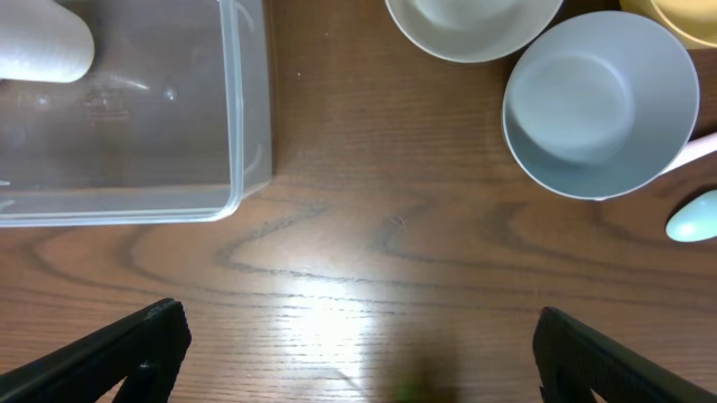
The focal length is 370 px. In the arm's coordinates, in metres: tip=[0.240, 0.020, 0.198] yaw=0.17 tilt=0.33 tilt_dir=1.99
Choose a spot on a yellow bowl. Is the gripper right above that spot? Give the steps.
Yellow bowl: pixel (698, 26)
Spot straight below the gripper: (377, 213)
Error right in the image ≈ 0.228 m
Error up in the image ≈ 0.141 m
Image right, in the arm's axes = (cos(yaw), sin(yaw)) = (cos(0.17), sin(0.17)) = (0.986, 0.169)
Image up, in the arm's axes = (-sin(yaw), cos(yaw)) = (-0.169, 0.986)
Move = error right × image right + error up × image up = 0.228 × (0.986, 0.169) + 0.141 × (-0.169, 0.986) = (0.201, 0.178) m
Goal = tip + move = (0.240, 0.020) + (0.201, 0.178) = (0.441, 0.198) m
Length of the move = √(0.201² + 0.178²) = 0.268 m
Lined up (within 0.02 m)? 0.268 ≥ 0.02, so no
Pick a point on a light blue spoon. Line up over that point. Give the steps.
Light blue spoon: pixel (692, 222)
Spot straight below the gripper: (377, 213)
Error right in the image ≈ 0.239 m
Error up in the image ≈ 0.001 m
Image right, in the arm's axes = (cos(yaw), sin(yaw)) = (cos(0.17), sin(0.17)) = (0.986, 0.169)
Image up, in the arm's axes = (-sin(yaw), cos(yaw)) = (-0.169, 0.986)
Move = error right × image right + error up × image up = 0.239 × (0.986, 0.169) + 0.001 × (-0.169, 0.986) = (0.235, 0.041) m
Goal = tip + move = (0.240, 0.020) + (0.235, 0.041) = (0.475, 0.061) m
Length of the move = √(0.235² + 0.041²) = 0.239 m
Already lined up (within 0.02 m)? 0.239 ≥ 0.02, so no
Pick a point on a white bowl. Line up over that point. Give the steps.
White bowl: pixel (468, 31)
Spot straight below the gripper: (377, 213)
Error right in the image ≈ 0.068 m
Error up in the image ≈ 0.143 m
Image right, in the arm's axes = (cos(yaw), sin(yaw)) = (cos(0.17), sin(0.17)) = (0.986, 0.169)
Image up, in the arm's axes = (-sin(yaw), cos(yaw)) = (-0.169, 0.986)
Move = error right × image right + error up × image up = 0.068 × (0.986, 0.169) + 0.143 × (-0.169, 0.986) = (0.043, 0.152) m
Goal = tip + move = (0.240, 0.020) + (0.043, 0.152) = (0.283, 0.172) m
Length of the move = √(0.043² + 0.152²) = 0.158 m
Already lined up (within 0.02 m)? 0.158 ≥ 0.02, so no
